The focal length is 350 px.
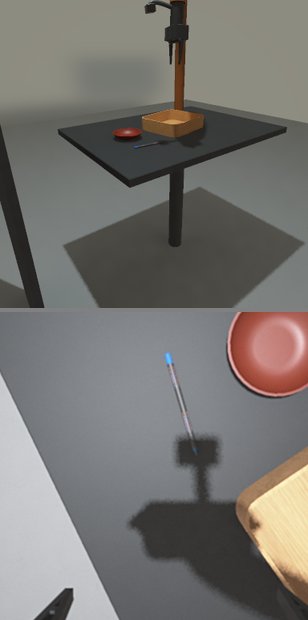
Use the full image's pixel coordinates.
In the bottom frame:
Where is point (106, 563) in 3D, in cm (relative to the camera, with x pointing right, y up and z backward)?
(-6.5, -13.6, -49.5)

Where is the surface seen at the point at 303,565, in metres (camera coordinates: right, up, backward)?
(0.206, -0.137, -0.482)

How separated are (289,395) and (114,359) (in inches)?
9.11

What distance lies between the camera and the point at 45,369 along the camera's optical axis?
457mm

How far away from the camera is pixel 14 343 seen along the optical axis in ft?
1.486

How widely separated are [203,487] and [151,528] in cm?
9.1

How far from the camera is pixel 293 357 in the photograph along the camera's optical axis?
43.9 cm

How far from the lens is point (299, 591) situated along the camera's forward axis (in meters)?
0.488

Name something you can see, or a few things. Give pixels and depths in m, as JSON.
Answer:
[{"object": "bowl", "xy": [279, 342], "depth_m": 0.436}, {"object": "pen", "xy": [182, 402], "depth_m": 0.449}]

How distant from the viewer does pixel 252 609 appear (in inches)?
19.60

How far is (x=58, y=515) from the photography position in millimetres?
1438

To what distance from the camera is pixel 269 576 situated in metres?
0.489

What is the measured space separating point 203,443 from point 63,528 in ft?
3.637

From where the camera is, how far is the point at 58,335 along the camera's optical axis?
44.9cm
